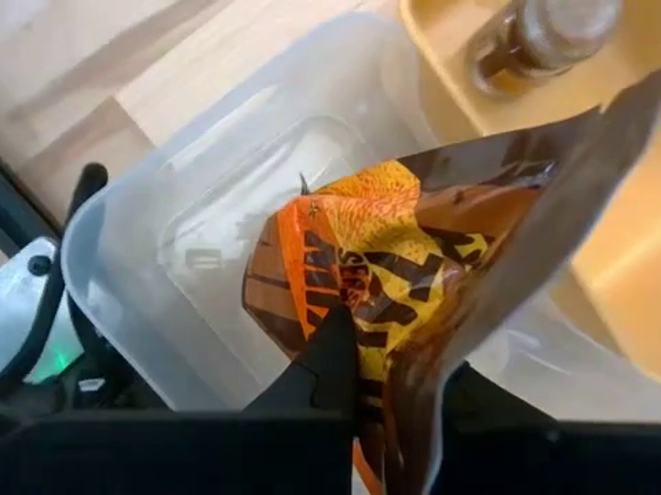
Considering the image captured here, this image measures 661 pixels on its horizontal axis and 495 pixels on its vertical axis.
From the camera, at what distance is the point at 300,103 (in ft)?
0.73

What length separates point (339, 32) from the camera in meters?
0.22

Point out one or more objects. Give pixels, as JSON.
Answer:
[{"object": "clear tray", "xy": [185, 235]}, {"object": "brown packet", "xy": [417, 297]}]

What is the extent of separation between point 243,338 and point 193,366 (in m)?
0.03

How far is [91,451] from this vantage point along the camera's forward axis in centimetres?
3.4

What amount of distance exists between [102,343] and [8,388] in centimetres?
4.0

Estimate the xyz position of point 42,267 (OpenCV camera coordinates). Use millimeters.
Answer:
(-127, 9, 190)

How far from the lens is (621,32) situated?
0.761 feet

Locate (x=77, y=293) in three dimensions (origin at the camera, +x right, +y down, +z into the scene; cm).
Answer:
(-11.4, 2.1, 19.5)

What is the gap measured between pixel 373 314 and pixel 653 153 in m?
0.24

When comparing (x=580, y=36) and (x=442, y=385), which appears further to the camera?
(x=580, y=36)

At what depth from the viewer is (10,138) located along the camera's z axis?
8.00 inches

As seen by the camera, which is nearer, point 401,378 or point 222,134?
point 401,378

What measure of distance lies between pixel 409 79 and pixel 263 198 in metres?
0.09

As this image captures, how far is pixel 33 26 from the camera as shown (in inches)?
7.94

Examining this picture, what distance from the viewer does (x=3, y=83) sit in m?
0.20

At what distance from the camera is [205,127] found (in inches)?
8.52

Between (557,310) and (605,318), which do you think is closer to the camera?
(605,318)
